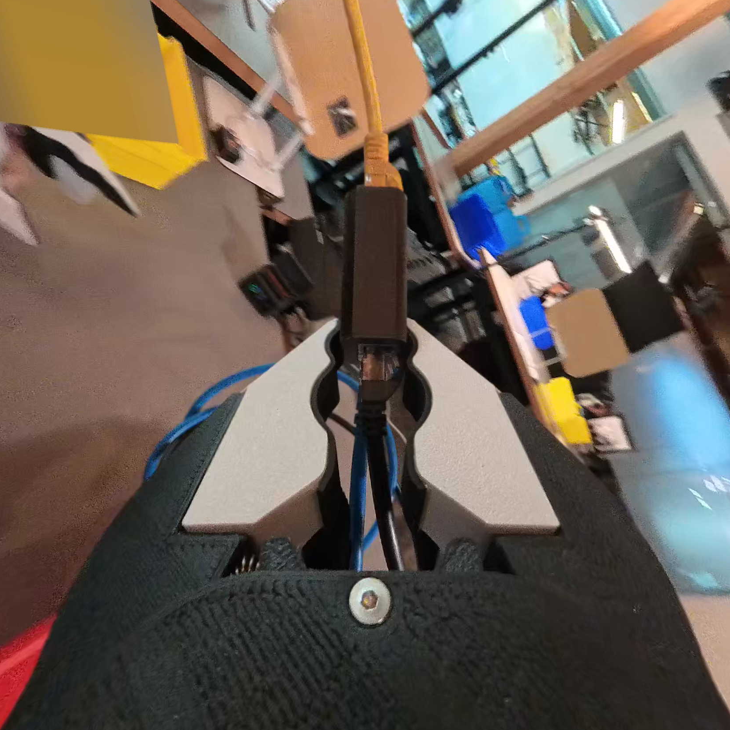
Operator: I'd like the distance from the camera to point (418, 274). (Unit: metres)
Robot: That's 3.461 m.
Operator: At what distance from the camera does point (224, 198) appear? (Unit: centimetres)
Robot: Its depth is about 64.7 cm.
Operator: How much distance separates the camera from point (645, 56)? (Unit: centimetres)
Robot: Estimated at 218.0 cm.
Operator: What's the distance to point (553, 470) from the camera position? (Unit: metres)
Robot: Around 0.073 m.
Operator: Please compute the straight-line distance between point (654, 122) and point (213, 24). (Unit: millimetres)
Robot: Looks like 4077 mm.
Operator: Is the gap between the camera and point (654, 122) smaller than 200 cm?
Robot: Nope.
